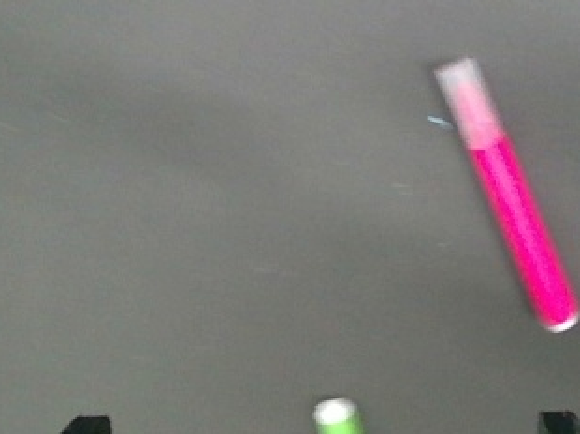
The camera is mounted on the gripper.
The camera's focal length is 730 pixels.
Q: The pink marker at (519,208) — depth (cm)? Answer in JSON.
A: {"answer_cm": 30.6}
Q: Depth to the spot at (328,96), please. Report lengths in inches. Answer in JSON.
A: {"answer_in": 12.4}
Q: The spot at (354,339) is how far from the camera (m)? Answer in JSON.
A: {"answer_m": 0.365}
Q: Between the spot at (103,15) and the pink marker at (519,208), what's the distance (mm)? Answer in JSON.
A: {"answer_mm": 199}
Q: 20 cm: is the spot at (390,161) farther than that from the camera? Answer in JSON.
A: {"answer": true}
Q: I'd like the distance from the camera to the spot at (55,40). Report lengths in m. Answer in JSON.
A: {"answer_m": 0.334}
